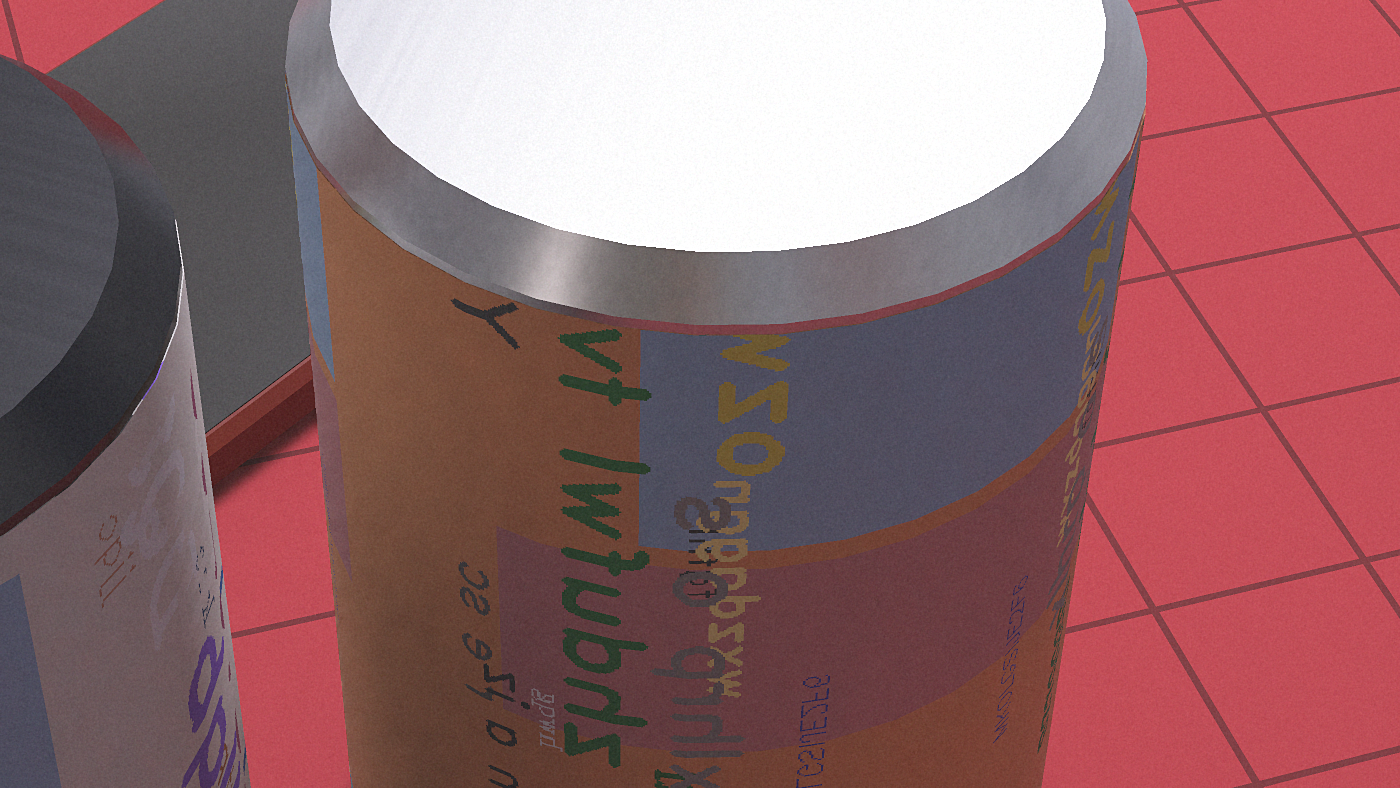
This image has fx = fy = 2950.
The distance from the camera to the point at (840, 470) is 0.24 meters.
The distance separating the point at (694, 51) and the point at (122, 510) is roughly 0.07 meters.
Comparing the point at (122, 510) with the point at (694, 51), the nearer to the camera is the point at (122, 510).
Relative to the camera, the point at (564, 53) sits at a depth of 0.25 meters.
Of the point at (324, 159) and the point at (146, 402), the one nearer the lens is the point at (146, 402).
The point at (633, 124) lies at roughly 0.24 meters from the camera.
